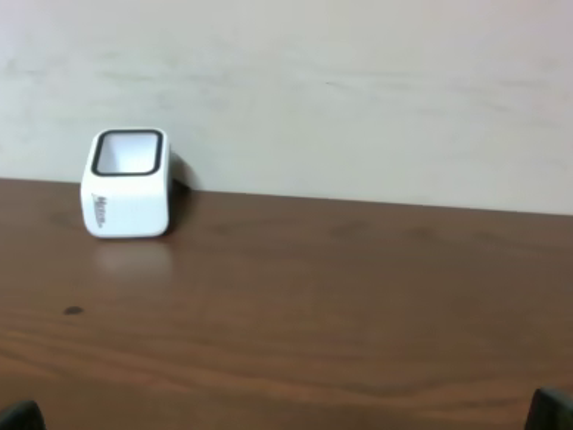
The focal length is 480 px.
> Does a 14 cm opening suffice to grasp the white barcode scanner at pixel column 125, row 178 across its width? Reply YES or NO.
YES
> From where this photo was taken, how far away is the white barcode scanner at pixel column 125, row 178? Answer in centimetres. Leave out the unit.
48.1
